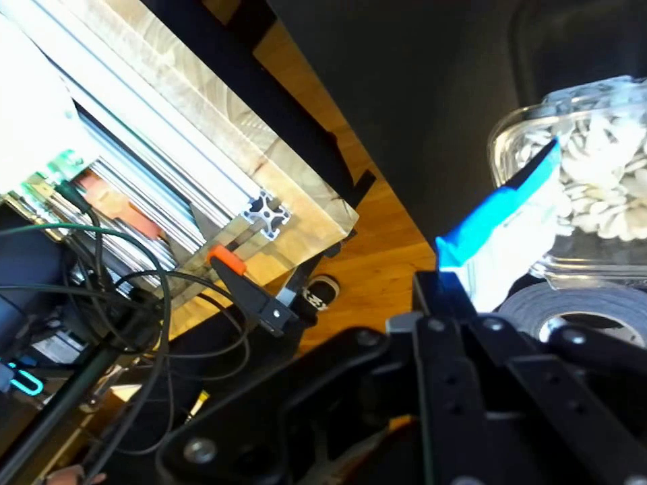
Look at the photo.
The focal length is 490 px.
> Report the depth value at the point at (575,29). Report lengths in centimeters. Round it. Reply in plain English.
The distance from the camera to the point at (575,29) is 30cm.
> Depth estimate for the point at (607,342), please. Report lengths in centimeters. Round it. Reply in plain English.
From the lens, the point at (607,342) is about 11cm away.
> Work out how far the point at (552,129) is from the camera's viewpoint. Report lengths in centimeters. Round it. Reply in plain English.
The point at (552,129) has a depth from the camera of 28cm.
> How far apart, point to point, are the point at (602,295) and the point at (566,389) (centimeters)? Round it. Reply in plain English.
The point at (602,295) and the point at (566,389) are 34cm apart.
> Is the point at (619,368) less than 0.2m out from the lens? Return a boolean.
true
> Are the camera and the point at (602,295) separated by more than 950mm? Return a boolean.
false
